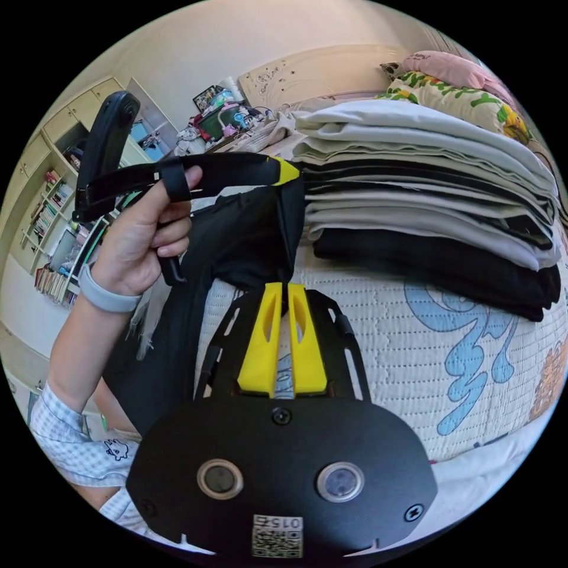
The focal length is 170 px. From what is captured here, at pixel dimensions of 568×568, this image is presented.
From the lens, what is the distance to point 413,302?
0.397ft

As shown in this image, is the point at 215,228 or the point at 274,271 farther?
the point at 215,228

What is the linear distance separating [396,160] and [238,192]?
0.374 m

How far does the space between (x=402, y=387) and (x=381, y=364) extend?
27 mm

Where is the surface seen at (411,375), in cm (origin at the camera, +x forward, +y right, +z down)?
(9.9, 10.3, 7.1)

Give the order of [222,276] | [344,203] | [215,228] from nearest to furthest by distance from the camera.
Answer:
[344,203], [222,276], [215,228]

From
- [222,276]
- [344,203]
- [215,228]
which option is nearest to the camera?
[344,203]

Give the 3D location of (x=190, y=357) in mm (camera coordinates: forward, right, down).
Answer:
(196, -126, 96)

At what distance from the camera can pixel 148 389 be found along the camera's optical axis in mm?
212

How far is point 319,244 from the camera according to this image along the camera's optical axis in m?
0.154

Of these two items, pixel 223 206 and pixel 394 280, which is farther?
pixel 223 206

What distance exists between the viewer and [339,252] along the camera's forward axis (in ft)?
0.461

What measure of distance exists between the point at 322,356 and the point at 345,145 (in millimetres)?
164

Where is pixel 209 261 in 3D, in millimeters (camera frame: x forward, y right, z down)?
(232, -110, -38)

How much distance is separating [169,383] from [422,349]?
1.055ft

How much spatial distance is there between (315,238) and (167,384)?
30.1 cm

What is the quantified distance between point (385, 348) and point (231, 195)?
41.2 cm

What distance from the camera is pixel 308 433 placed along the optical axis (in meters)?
0.039

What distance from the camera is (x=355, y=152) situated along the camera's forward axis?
110 mm

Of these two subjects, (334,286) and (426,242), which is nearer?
(426,242)

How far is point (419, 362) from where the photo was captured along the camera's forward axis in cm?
10.0

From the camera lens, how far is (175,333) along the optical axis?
0.229 meters

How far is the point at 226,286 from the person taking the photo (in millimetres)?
225
